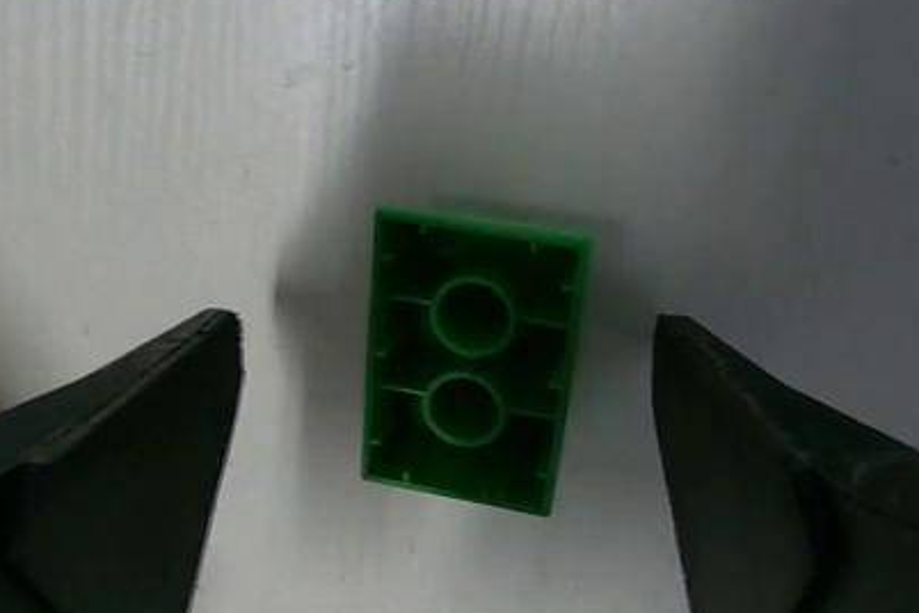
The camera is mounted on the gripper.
hand lateral shift for the green brick:
0.005 meters right.
the green brick range from camera:
0.140 meters.
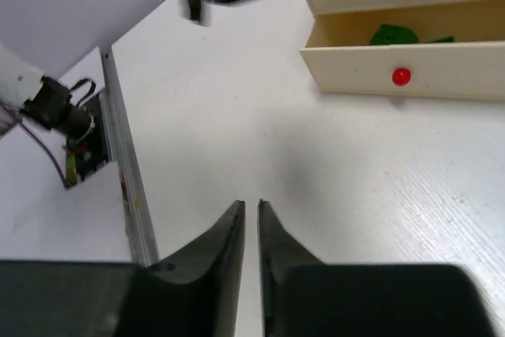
hand lateral shift for the bottom drawer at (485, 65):
0.209 meters right.
the round red knob at (402, 74) range from camera:
0.343 meters.
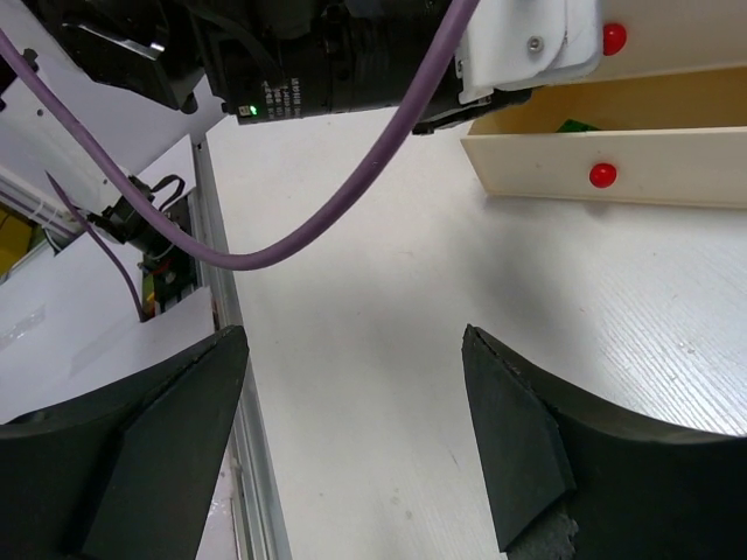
hand lateral shift for the round red knob at (615, 35):
0.168 meters right.
the round red knob at (615, 35) range from camera:
0.305 meters.
